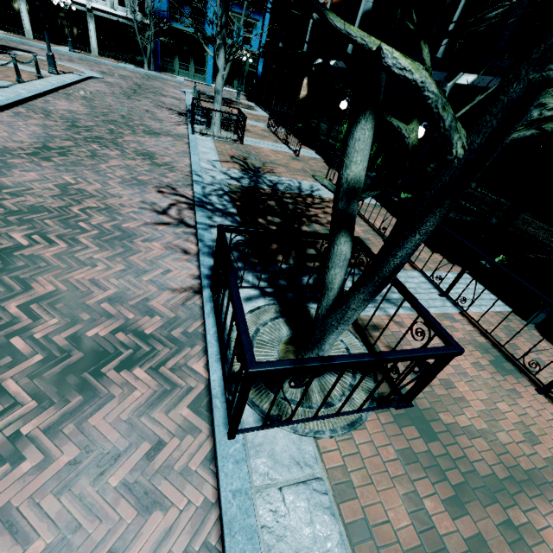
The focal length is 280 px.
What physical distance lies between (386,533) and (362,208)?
7751 mm

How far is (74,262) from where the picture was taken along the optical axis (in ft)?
12.9

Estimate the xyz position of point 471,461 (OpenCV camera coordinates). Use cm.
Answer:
(200, 190, 284)

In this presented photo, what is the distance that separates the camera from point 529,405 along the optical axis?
3.64m

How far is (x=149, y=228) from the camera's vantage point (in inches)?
200

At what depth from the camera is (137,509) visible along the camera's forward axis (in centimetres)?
205

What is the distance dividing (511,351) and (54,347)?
636 cm

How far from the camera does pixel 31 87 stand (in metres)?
10.7

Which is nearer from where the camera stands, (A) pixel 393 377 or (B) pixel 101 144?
(A) pixel 393 377

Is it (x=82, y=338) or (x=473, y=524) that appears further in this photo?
(x=82, y=338)

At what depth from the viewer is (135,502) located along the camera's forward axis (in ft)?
6.81

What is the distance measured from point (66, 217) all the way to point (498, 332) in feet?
25.4

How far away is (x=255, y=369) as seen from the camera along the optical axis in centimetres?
185

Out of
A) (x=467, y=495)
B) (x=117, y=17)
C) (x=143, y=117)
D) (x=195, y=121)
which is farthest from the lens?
(x=117, y=17)

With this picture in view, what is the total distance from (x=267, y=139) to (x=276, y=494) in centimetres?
1419

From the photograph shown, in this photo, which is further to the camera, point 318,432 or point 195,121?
point 195,121

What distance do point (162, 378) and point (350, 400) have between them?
2029mm

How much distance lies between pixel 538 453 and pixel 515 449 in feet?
1.01

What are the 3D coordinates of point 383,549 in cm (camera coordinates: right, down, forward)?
(81, 208, 210)

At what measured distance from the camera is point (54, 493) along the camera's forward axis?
79.2 inches

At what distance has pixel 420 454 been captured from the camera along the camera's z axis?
2768mm

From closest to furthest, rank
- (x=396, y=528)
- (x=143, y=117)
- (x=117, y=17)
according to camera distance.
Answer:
(x=396, y=528)
(x=143, y=117)
(x=117, y=17)

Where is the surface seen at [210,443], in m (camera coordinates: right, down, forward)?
(-0.60, 1.52, 2.51)
